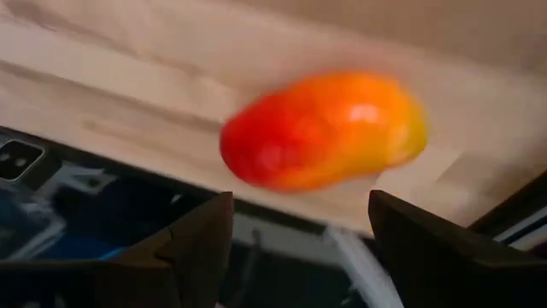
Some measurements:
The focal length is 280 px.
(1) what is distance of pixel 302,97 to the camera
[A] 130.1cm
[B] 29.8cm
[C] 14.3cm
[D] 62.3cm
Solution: C
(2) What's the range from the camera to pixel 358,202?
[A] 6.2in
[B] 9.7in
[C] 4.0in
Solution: B
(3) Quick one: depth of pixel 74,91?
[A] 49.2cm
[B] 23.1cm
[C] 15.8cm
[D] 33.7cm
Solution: B
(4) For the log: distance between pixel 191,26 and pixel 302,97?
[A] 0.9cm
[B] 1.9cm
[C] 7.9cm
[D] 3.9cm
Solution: C
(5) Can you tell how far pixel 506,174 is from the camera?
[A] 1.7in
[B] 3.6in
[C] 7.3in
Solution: C
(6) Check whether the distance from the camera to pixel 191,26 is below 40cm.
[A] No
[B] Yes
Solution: B
